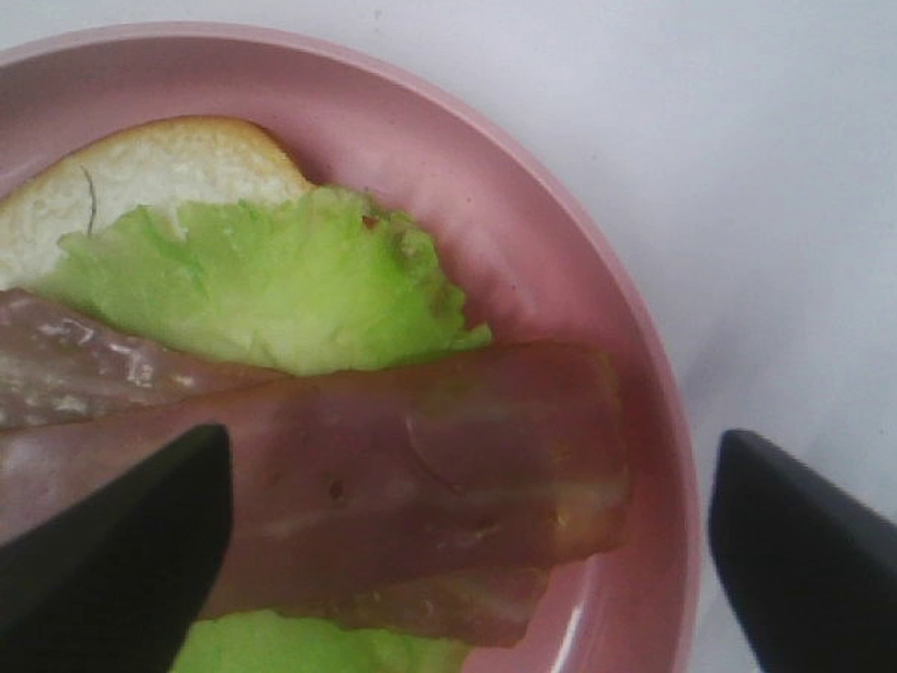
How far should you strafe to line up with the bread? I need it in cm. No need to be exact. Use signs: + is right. -6
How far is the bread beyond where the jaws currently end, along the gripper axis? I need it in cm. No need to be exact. 6
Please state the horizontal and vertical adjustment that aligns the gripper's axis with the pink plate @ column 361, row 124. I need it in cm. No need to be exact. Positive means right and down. -2, -5
